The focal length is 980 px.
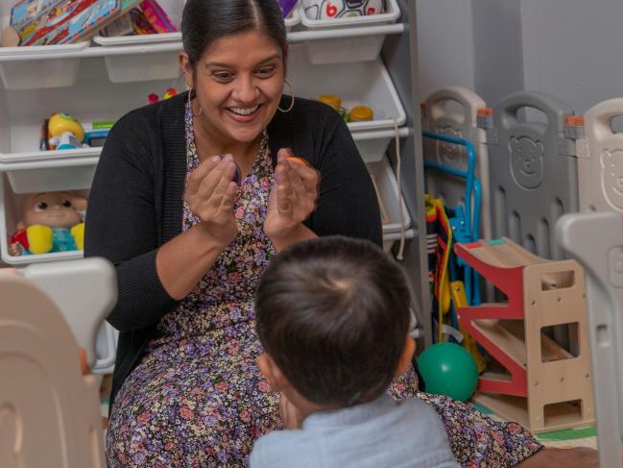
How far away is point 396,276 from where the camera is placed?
1085 millimetres

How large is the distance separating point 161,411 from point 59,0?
1.19 meters

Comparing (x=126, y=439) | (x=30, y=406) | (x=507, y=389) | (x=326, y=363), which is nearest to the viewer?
(x=30, y=406)

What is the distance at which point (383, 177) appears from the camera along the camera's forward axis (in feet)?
8.31

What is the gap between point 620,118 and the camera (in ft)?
8.66

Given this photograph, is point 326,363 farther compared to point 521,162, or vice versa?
point 521,162

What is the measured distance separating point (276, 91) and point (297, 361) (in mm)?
587

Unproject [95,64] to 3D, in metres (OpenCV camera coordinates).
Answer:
(-0.54, -0.43, 2.45)

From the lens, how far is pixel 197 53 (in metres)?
1.50

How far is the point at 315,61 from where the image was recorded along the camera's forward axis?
240 cm

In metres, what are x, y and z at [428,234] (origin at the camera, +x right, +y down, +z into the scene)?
(0.30, 0.00, 2.52)

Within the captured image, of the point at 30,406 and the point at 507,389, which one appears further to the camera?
the point at 507,389

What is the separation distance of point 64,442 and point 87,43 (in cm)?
149

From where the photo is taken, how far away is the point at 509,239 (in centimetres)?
240

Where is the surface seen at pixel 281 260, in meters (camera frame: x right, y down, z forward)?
(-0.03, 0.03, 1.09)

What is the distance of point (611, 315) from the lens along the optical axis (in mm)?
979

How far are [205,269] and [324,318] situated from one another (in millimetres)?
486

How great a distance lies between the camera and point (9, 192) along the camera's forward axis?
239cm

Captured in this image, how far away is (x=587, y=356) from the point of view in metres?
2.14

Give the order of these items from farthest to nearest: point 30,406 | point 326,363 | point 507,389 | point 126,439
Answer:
point 507,389 > point 126,439 > point 326,363 > point 30,406

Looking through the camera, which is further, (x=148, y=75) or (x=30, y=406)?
(x=148, y=75)

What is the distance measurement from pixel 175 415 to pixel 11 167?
973 mm

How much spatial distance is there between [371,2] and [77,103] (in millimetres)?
790
